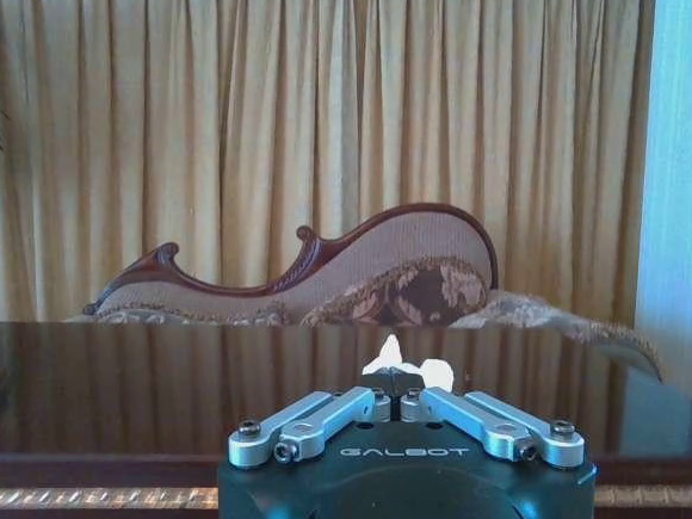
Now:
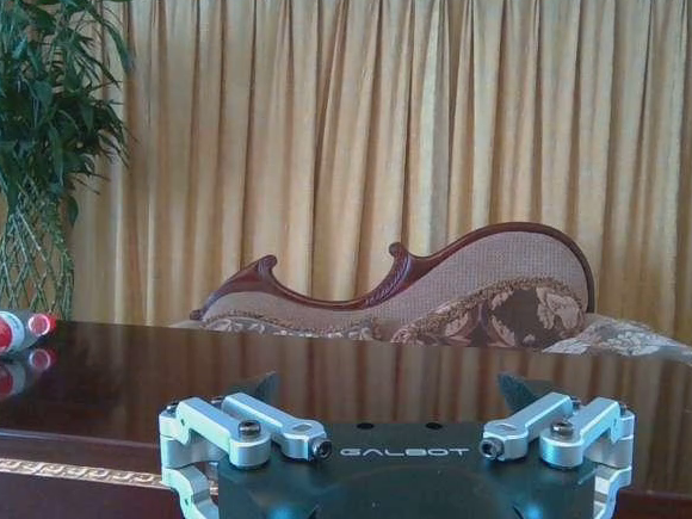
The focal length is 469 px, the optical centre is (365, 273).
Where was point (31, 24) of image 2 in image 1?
out of view
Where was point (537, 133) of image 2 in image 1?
[444, 115]
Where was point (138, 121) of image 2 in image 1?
[13, 96]
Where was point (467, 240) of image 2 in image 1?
[374, 222]
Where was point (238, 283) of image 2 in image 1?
[135, 273]
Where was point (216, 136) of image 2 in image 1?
[108, 115]
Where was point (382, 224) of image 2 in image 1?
[292, 208]
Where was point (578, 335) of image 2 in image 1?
[480, 311]
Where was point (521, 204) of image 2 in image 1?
[431, 186]
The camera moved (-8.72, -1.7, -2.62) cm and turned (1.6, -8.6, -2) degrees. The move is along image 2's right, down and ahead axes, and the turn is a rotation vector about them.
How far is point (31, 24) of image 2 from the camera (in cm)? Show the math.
Match in image 1: out of view, so can't triangulate
Depth by eye ≈ 200.6 cm
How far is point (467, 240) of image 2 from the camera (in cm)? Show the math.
Match in image 1: (374, 222)
Lens distortion: small
Corrected for the turn = (374, 222) rotated by (-1.6, 8.6, 2) degrees = (447, 236)
Parallax in x = 447 - 467 = -20 px
Pixels from centre = 447 - 365 = 82 px
Depth = (focal length * move right - pixels from centre * move ahead) / parallax = (469 * (-8.72) - 82 * (-2.62)) / (-20) = (-4089.68 - (-214.84)) / (-20) = -3874.84 / (-20) = 193.7 cm
